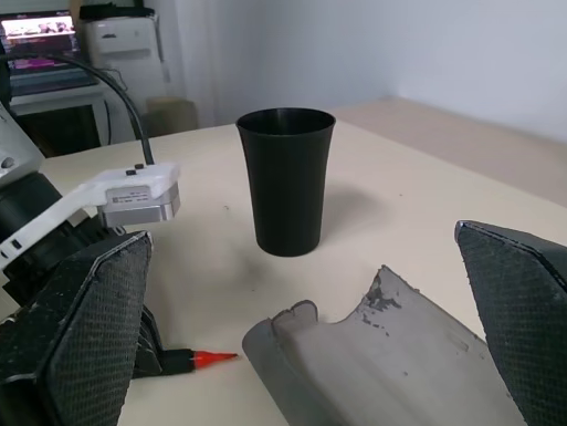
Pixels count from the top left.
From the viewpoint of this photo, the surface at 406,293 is 28.6 centimeters away.
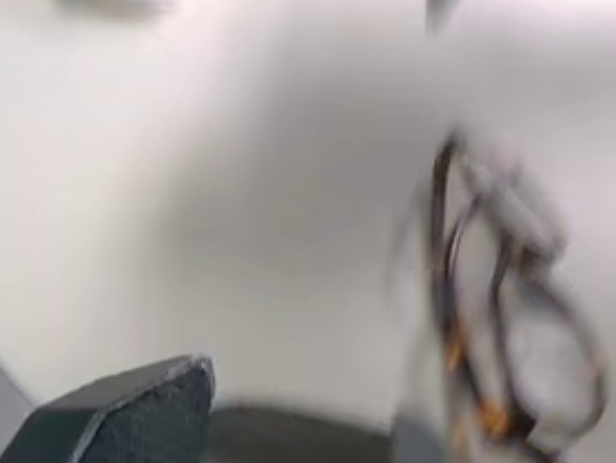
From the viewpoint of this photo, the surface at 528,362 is 25.1 centimeters away.
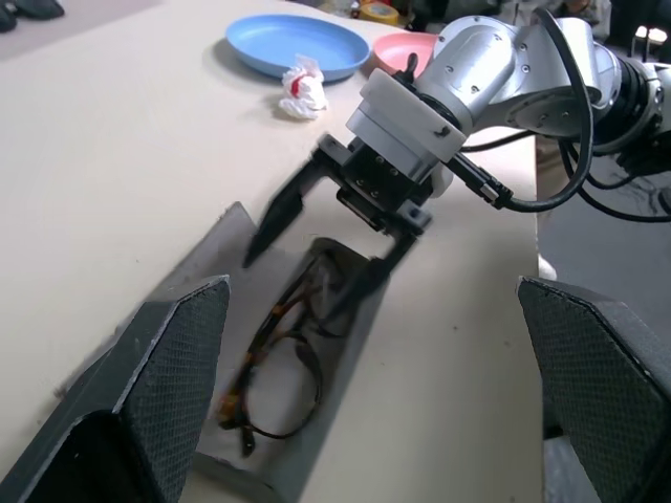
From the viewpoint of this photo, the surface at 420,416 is 23.3 centimeters away.
